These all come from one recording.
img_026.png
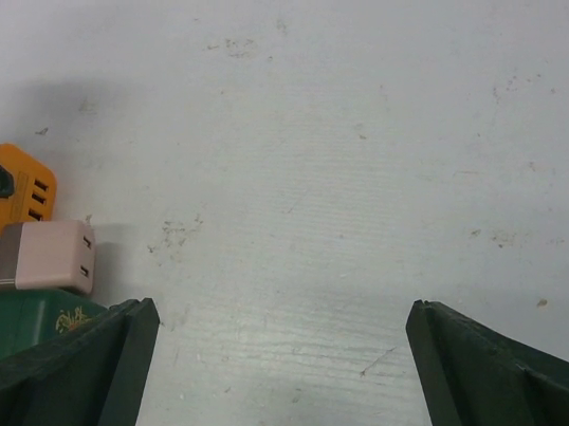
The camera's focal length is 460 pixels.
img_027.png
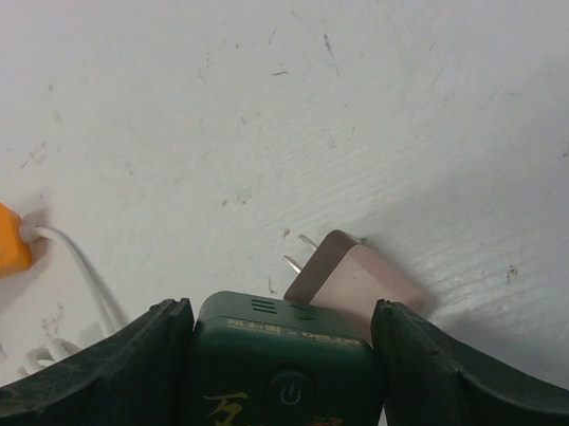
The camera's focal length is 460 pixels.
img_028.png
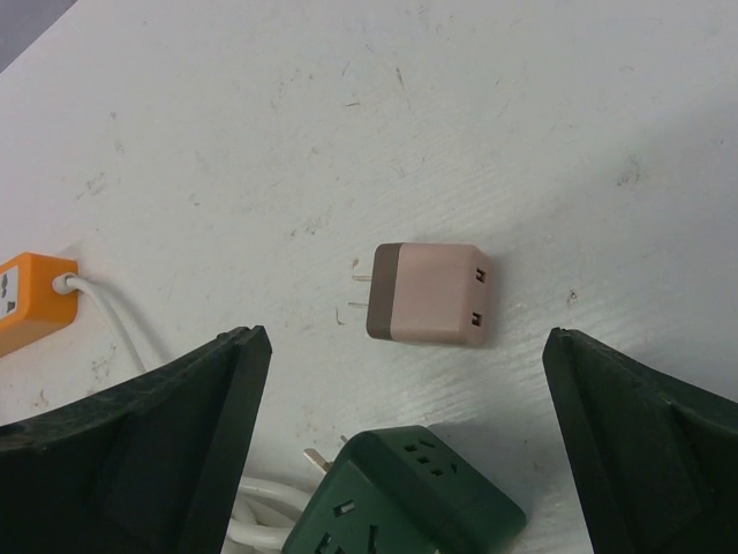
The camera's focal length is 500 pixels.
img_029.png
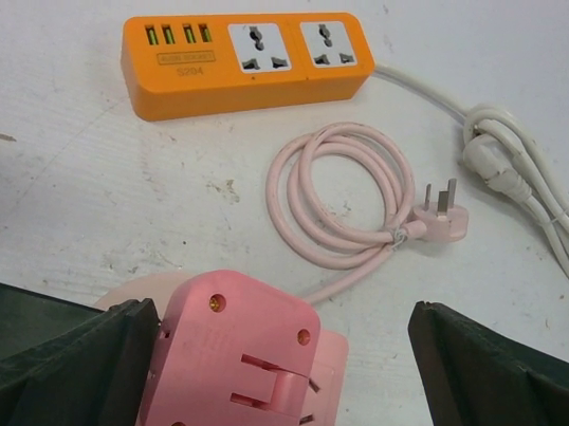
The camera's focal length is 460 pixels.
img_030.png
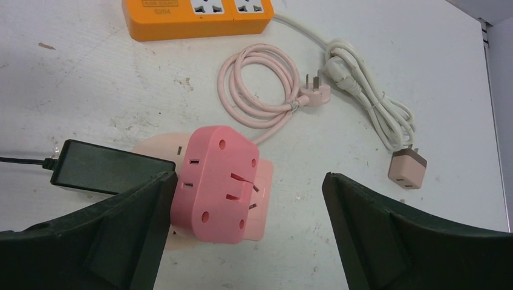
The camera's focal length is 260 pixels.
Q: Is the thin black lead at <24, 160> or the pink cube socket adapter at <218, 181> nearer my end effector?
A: The pink cube socket adapter
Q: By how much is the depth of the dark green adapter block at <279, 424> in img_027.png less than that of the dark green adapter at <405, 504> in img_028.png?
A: 3.4 cm
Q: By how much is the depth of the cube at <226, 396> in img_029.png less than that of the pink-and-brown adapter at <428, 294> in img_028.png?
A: 5.7 cm
